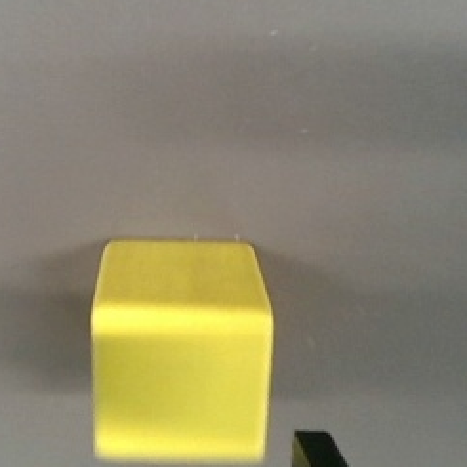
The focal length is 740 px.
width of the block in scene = 1.9 inches.
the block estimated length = 2.6 inches.
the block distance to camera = 7.7 inches.
